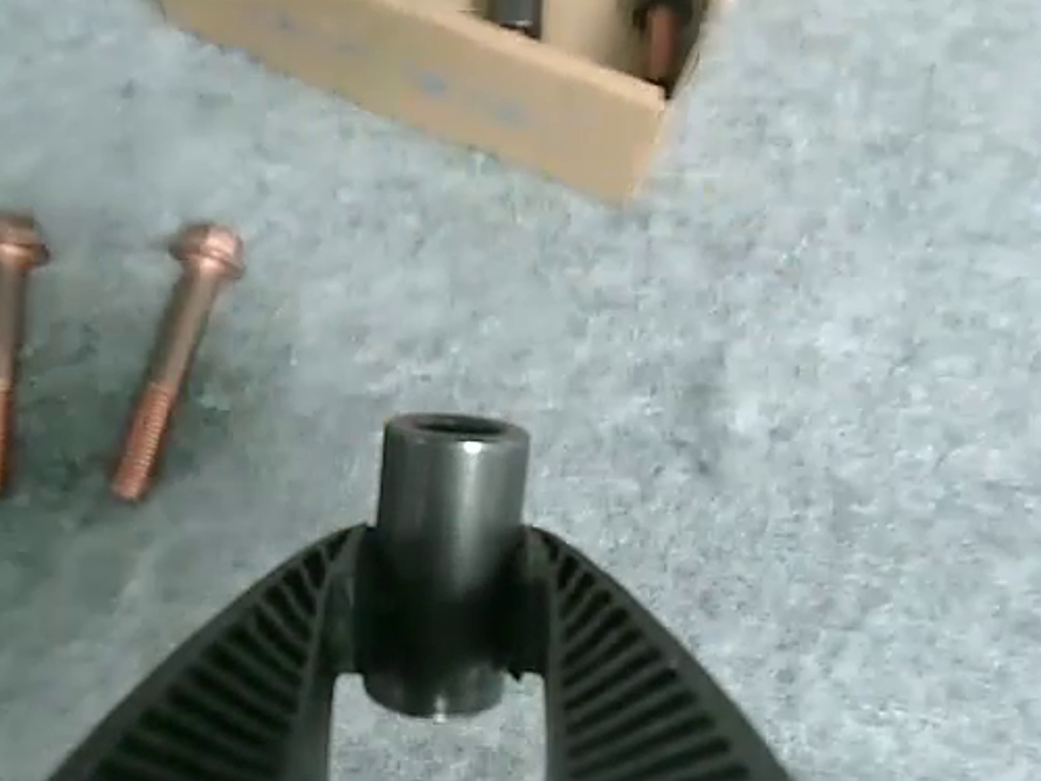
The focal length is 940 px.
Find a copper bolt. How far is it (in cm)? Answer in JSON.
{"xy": [209, 250], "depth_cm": 25.1}
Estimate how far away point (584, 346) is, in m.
0.259
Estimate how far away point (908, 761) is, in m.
0.227
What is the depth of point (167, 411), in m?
0.245
